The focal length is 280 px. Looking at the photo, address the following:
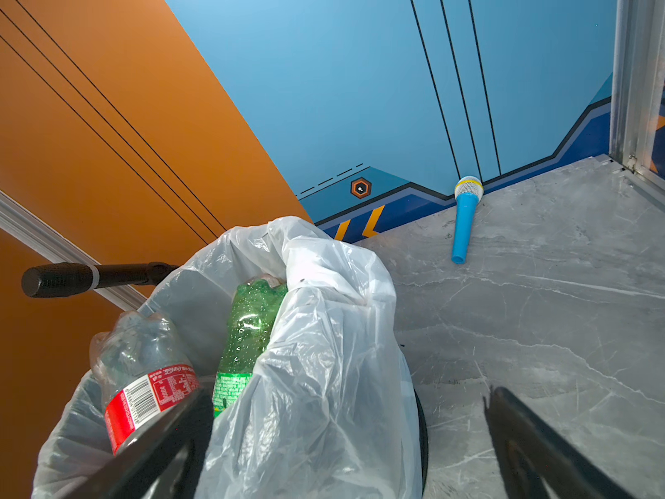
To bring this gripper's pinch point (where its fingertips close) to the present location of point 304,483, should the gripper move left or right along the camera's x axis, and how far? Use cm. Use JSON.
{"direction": "left", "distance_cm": 1.9}

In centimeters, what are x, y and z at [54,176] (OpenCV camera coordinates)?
(-59.4, -14.8, 63.4)

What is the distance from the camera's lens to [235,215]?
2.144ft

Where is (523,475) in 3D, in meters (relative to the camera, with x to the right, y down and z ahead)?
(0.054, 0.059, 0.077)

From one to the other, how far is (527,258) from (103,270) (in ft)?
2.124

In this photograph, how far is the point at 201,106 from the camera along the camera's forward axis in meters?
0.510

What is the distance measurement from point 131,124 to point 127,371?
0.460 m

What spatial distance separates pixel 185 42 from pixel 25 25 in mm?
253

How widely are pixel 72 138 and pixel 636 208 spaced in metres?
0.966

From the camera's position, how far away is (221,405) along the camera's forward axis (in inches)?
8.32

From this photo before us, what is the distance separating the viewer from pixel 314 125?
19.99 inches

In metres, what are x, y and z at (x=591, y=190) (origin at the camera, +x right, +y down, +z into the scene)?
(0.413, -0.088, 0.418)

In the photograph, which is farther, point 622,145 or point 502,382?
point 622,145

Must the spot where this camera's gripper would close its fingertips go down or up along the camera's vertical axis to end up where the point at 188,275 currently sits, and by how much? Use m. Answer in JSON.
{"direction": "up", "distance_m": 0.022}

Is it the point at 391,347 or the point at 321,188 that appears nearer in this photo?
the point at 391,347

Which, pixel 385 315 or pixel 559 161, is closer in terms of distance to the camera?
pixel 385 315

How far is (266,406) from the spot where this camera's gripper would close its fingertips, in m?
0.067

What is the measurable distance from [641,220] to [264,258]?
0.493 metres

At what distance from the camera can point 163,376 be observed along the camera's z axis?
227 millimetres

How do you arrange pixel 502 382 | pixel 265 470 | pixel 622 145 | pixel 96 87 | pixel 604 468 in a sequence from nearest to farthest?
pixel 265 470, pixel 604 468, pixel 502 382, pixel 622 145, pixel 96 87

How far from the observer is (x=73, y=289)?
16.36 inches

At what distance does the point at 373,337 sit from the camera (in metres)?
0.159

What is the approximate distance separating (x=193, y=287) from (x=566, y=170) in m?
0.613

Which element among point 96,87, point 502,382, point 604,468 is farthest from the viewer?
point 96,87

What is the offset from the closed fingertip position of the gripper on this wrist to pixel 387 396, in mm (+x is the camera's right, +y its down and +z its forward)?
(27, 31, 65)

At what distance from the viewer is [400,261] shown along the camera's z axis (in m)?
0.535

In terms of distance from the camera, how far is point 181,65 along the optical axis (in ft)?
1.549
